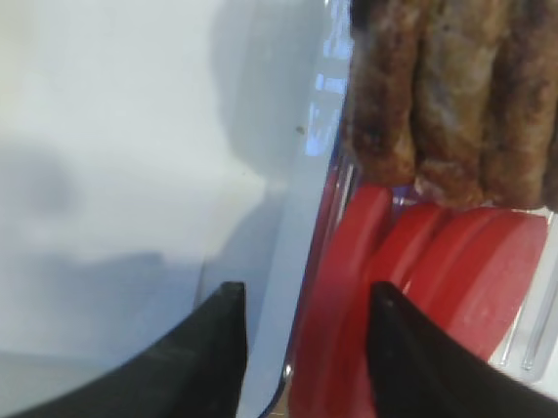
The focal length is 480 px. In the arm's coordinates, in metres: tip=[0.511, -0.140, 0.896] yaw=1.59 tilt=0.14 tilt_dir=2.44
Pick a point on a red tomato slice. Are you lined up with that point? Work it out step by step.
Red tomato slice: at (361, 231)
Going straight down, the gripper lands at: (307, 312)
Gap right in the image ≈ 0.015 m
Gap up in the image ≈ 0.019 m
Image right, in the arm's axes = (cos(yaw), sin(yaw)) = (cos(1.59), sin(1.59)) = (-0.019, 1.000)
Image up, in the arm's axes = (-sin(yaw), cos(yaw)) = (-1.000, -0.019)
Move = gap right × image right + gap up × image up = 0.015 × (-0.019, 1.000) + 0.019 × (-1.000, -0.019) = (-0.019, 0.015) m
Goal = tip + move = (0.511, -0.140) + (-0.019, 0.015) = (0.492, -0.125) m
Distance to move = √((-0.019)² + 0.015²) = 0.024 m
Lined up (within 0.02 m)? 0.024 ≥ 0.02, so no
